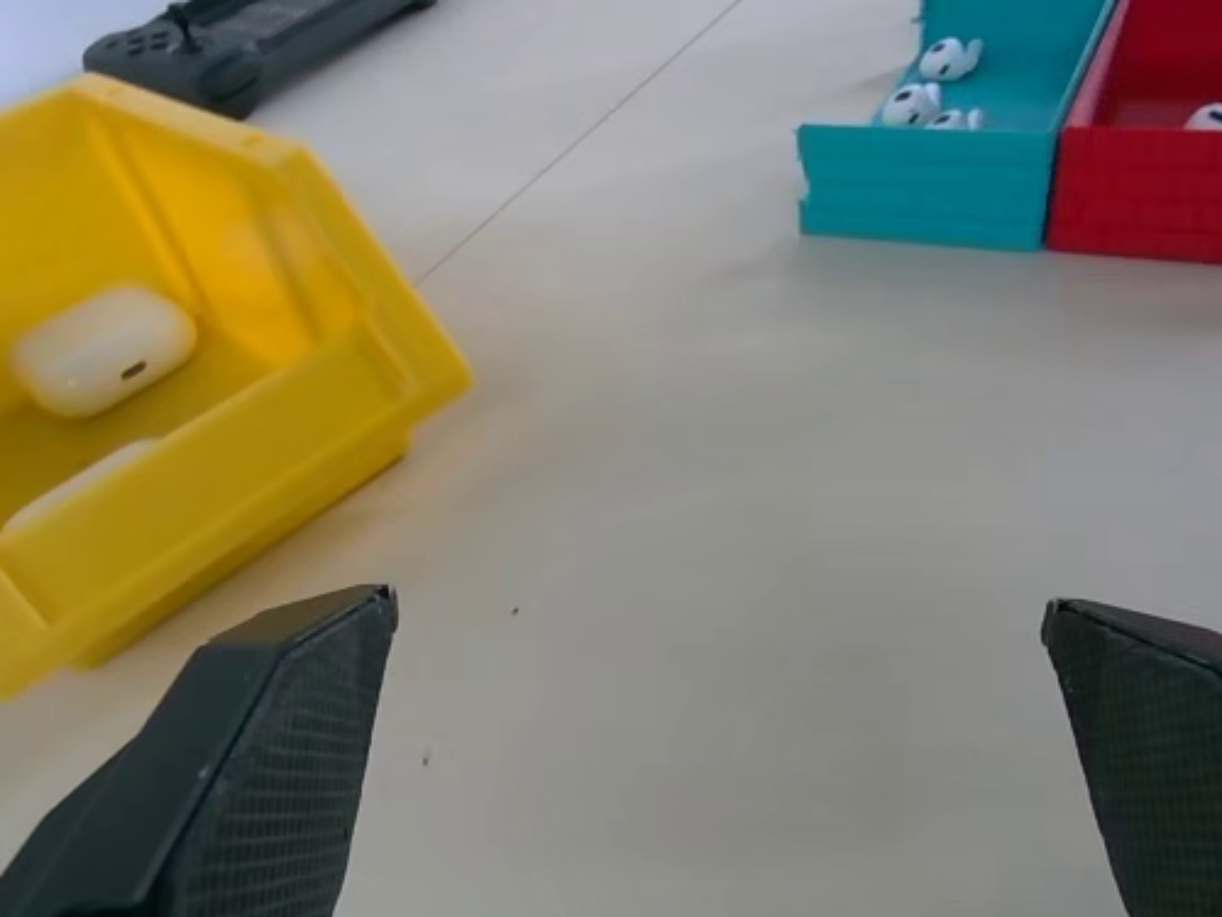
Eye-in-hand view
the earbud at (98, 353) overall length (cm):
5
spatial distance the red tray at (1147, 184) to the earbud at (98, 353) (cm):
31
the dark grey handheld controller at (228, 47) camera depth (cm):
51
